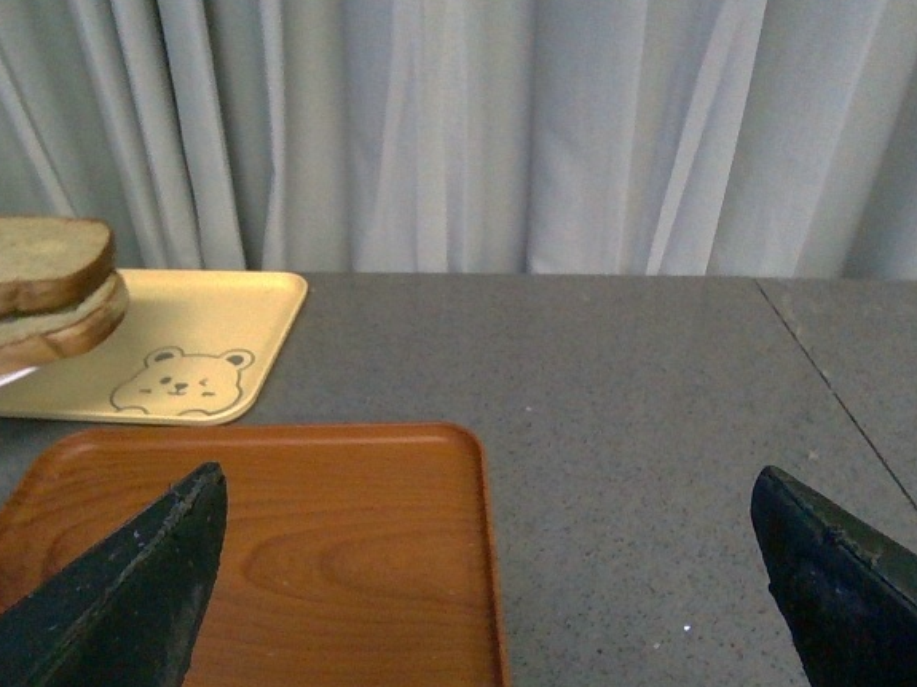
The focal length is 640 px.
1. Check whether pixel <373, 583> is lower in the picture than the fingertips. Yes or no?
Yes
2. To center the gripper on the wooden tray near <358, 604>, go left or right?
left
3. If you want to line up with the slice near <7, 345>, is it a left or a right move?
left
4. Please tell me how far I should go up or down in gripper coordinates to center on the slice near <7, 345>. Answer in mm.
down: 123
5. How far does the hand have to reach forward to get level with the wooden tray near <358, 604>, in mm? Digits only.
152
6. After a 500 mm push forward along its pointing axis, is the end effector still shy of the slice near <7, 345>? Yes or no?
No
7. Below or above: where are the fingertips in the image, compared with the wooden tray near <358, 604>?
Above
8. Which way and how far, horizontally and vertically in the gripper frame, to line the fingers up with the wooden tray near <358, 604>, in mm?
left: 52, down: 229
